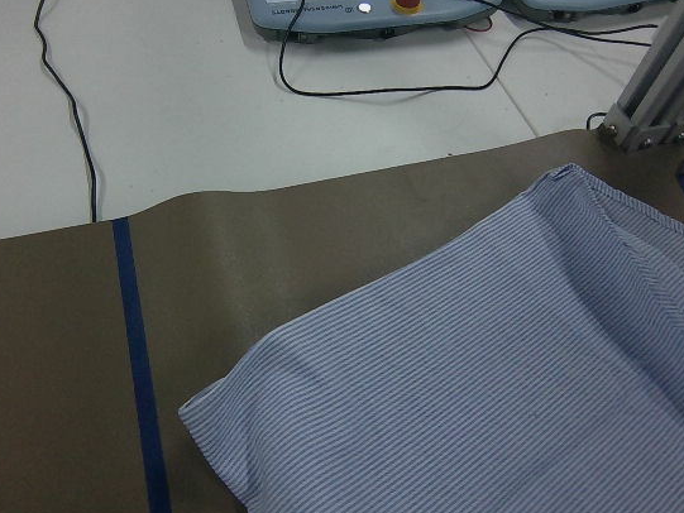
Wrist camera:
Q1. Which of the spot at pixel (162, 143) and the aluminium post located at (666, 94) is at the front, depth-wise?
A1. the aluminium post located at (666, 94)

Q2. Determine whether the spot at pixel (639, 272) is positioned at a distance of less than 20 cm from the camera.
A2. nope

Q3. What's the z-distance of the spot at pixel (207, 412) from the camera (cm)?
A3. 28.6 cm

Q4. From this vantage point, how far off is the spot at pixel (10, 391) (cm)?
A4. 30.8 cm

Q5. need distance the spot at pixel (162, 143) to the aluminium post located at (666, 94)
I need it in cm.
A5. 42.4 cm

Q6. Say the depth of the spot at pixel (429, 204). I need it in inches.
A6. 16.2 in

